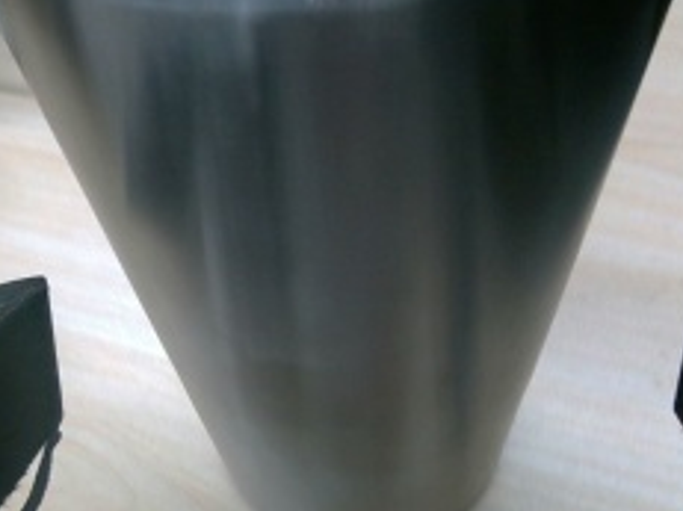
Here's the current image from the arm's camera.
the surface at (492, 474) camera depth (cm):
18.3
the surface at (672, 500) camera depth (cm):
18.2
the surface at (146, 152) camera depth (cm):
7.5
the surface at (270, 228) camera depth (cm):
8.0
